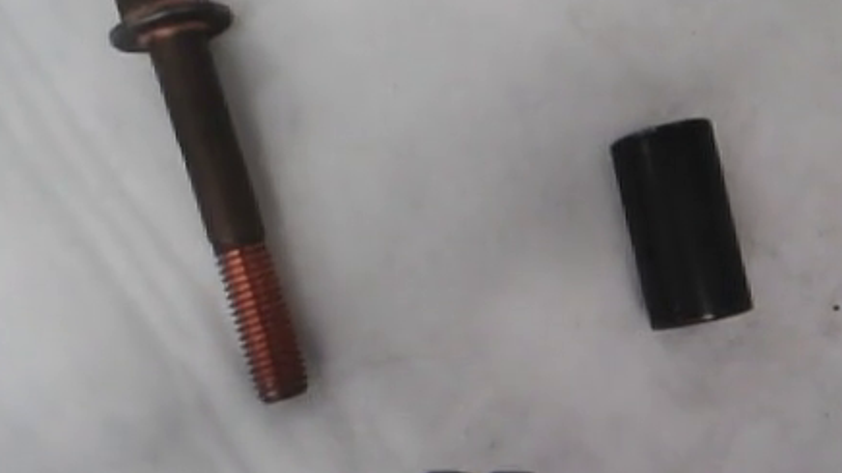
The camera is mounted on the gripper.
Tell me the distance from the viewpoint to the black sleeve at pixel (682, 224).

0.161 m

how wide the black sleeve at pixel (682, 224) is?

0.017 m

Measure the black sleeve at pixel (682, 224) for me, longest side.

0.034 m

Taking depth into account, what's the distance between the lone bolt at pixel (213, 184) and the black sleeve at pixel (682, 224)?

0.080 m

